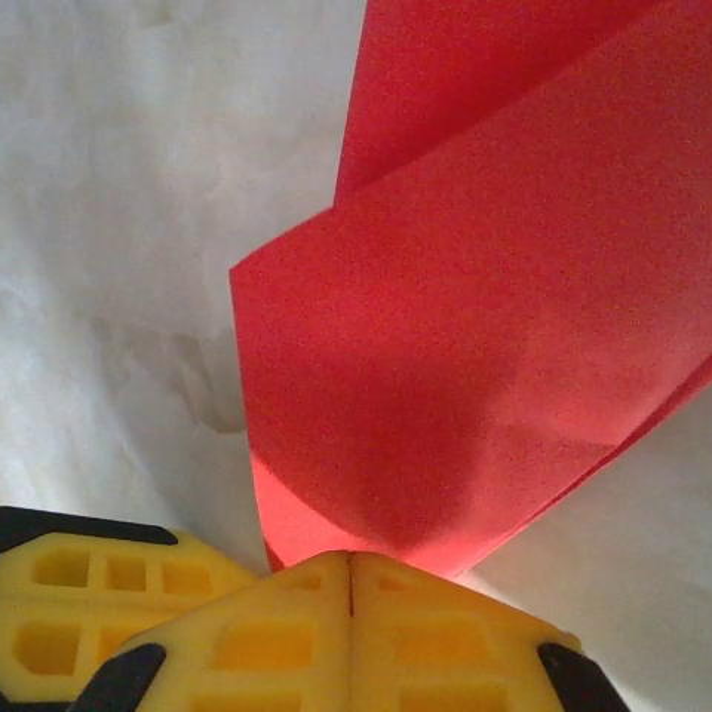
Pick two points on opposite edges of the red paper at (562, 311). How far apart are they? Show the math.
Real size ~ 4.5 cm
Edges: (455, 137), (637, 434)
Apparent size = sqrt((637 - 455)**2 + (434 - 137)**2) = 348 px
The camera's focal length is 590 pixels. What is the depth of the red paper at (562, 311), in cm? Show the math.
Distance = focal length * real size / apparent size = 590 * 4.5 / 348 = 7.6 cm
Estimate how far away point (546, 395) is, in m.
0.08
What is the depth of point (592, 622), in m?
0.09
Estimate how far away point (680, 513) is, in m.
0.08
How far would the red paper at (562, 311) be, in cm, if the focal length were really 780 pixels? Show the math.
Distance = focal length * real size / apparent size = 780 * 4.5 / 348 = 10.1 cm
